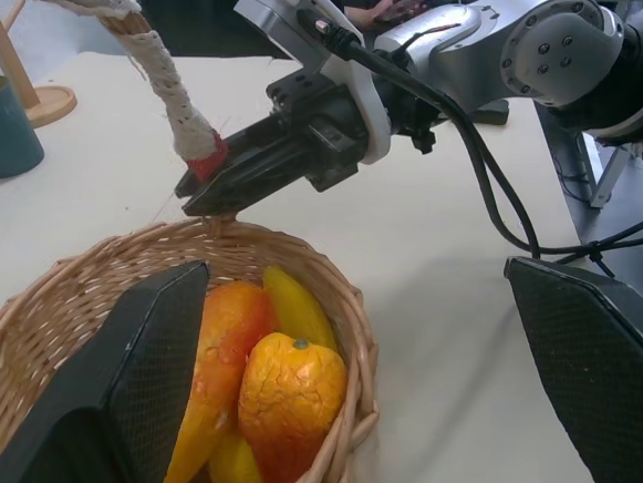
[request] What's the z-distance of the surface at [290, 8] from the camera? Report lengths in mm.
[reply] 193 mm.
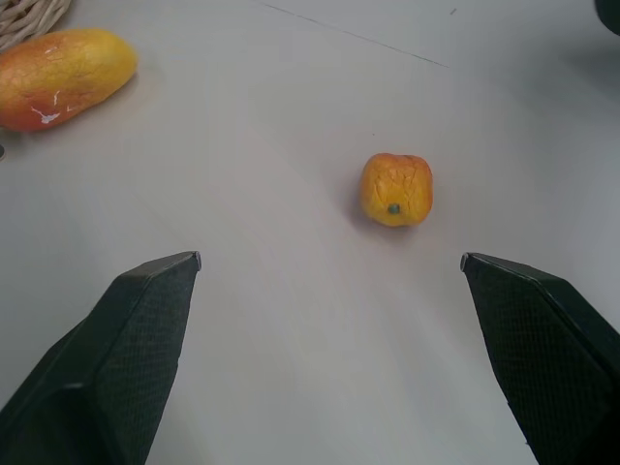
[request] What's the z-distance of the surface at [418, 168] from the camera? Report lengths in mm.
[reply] 241 mm.
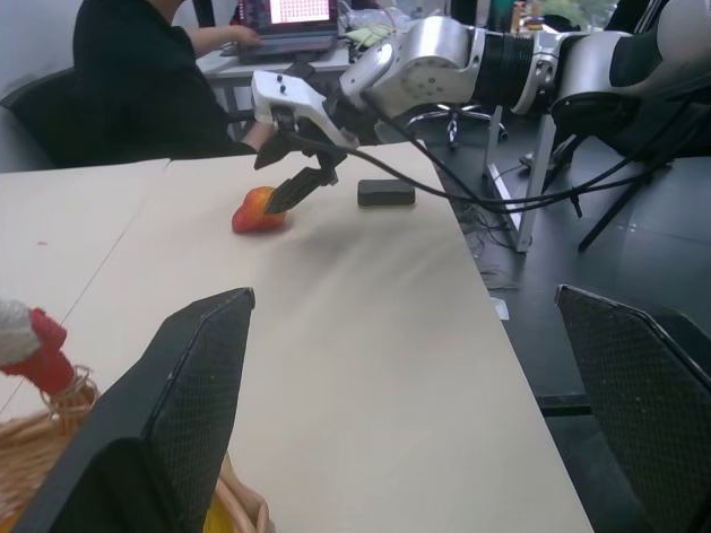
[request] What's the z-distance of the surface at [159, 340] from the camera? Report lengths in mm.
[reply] 71 mm.
